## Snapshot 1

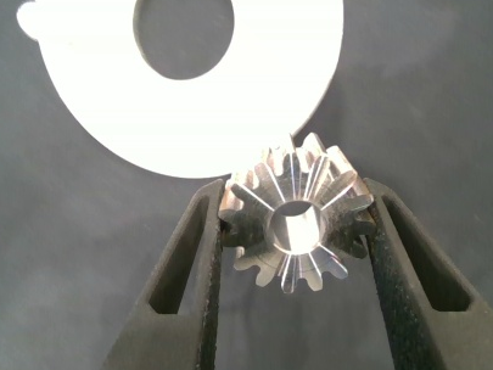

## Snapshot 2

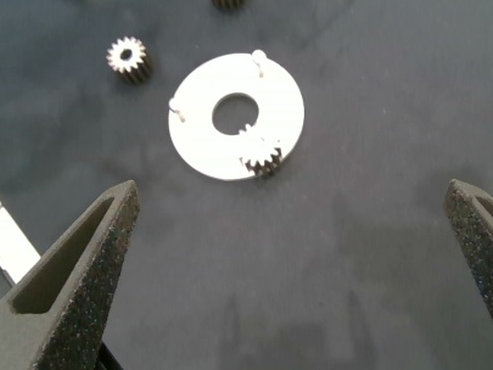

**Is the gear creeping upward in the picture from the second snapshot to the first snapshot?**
no

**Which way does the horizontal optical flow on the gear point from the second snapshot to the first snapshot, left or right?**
right

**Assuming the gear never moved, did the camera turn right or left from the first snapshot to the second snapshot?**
right

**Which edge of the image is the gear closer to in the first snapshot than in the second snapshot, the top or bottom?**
bottom

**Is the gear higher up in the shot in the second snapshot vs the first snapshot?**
yes

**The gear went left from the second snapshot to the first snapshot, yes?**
no

